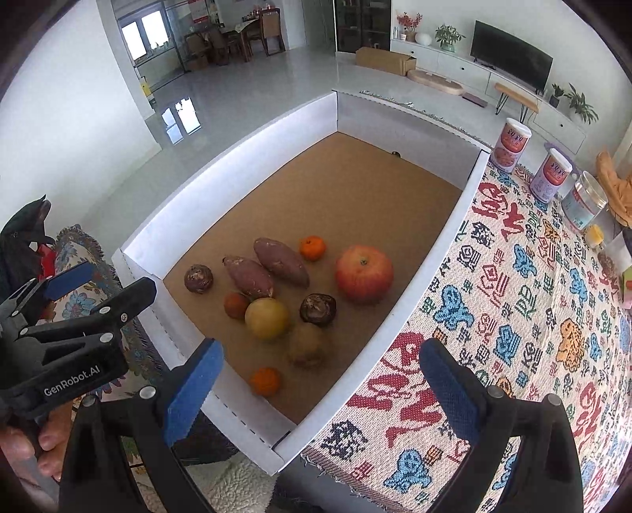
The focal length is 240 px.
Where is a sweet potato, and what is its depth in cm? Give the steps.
Pixel: (284, 262)
Edges: (254, 241), (309, 281)
Apparent size = √((309 − 254)² + (281 − 241)²) = 68 px
Physical size ≈ 8.5 cm
Depth = focal length × physical size / apparent size = 240 × 8.5 / 68 = 30.0 cm
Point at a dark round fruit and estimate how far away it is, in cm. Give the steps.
Pixel: (316, 309)
Edges: (301, 303), (335, 314)
Apparent size = √((335 − 301)² + (314 − 303)²) = 36 px
Physical size ≈ 3.9 cm
Depth = focal length × physical size / apparent size = 240 × 3.9 / 36 = 26.0 cm
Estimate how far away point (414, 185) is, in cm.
36.9
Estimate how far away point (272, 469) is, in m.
0.14
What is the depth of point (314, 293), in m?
0.27
